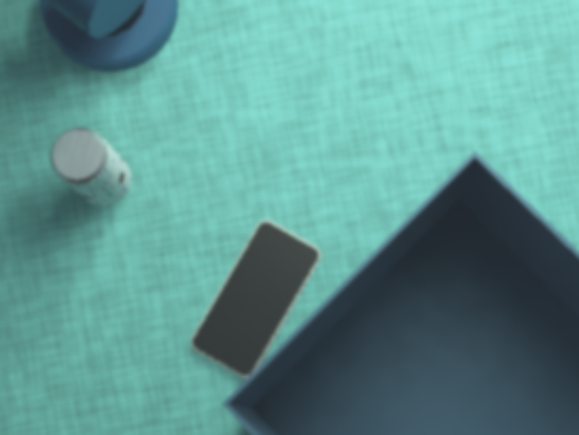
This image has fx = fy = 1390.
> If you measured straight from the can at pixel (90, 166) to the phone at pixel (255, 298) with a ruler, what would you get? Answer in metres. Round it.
0.2
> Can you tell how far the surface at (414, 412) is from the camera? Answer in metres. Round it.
1.4
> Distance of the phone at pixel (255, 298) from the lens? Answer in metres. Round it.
1.4
